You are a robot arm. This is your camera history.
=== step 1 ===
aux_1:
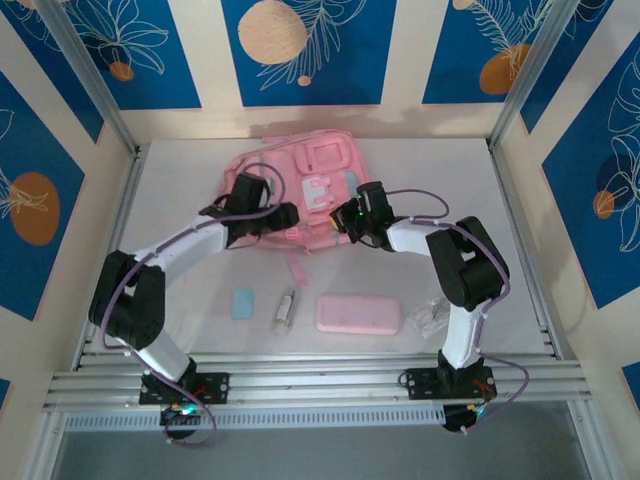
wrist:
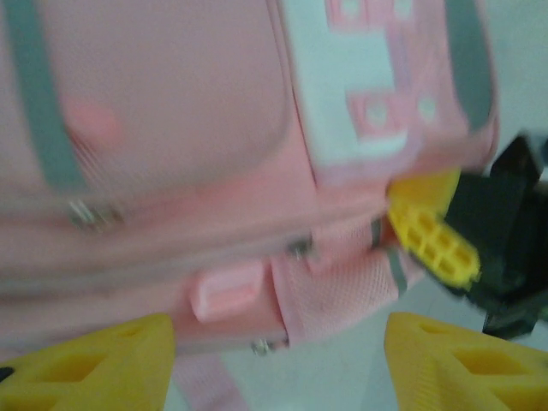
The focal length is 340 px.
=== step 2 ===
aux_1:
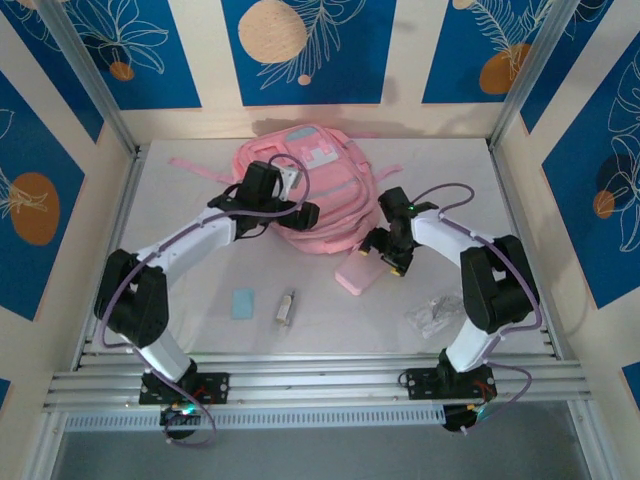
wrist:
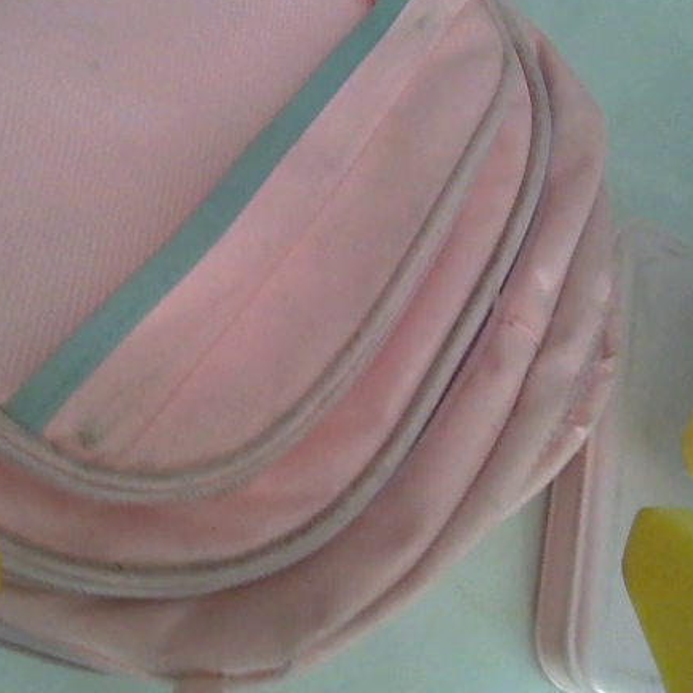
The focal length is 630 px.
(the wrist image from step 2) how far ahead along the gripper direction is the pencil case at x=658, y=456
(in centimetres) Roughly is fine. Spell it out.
Fourteen centimetres
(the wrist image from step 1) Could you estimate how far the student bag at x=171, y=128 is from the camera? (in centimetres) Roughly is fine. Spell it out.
Fourteen centimetres
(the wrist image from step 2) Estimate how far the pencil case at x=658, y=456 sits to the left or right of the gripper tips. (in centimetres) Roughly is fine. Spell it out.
Right fifteen centimetres
